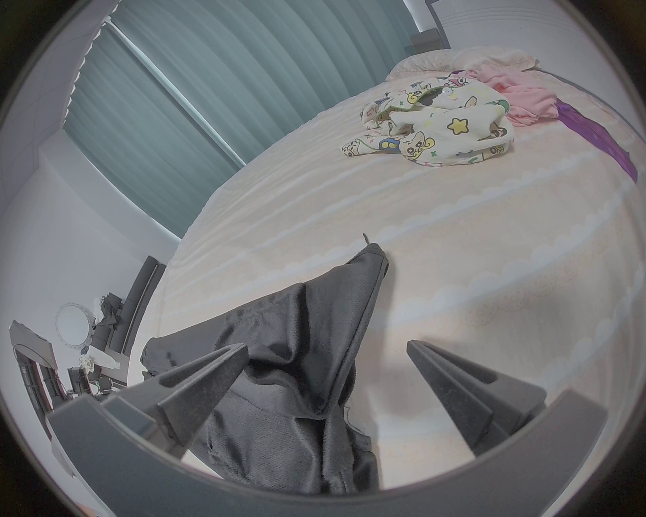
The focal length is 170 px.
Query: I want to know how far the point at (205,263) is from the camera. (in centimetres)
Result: 40.6
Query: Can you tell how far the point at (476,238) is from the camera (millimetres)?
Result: 115
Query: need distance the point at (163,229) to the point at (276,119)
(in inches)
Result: 81.2
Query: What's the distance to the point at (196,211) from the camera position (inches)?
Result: 68.6
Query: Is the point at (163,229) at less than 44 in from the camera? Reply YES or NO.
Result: NO
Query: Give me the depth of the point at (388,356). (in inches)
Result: 4.3
